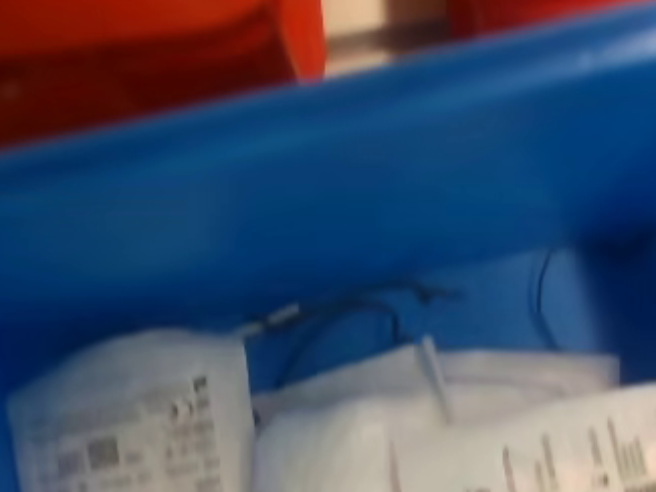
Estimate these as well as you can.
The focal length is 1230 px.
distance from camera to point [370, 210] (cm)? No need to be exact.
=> 32
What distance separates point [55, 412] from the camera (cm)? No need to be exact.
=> 35
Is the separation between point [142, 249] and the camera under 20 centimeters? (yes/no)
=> No
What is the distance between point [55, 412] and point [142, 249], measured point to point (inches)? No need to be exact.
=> 3
